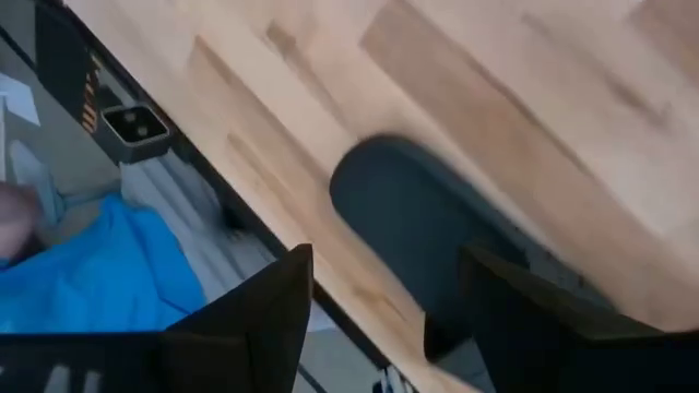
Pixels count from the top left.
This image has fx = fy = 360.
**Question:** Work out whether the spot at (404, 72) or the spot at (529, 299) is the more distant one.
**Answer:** The spot at (404, 72)

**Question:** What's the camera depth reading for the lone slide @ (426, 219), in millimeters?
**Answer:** 250 mm

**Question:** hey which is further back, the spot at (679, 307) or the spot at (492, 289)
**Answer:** The spot at (679, 307)

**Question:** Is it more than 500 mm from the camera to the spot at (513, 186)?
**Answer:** No

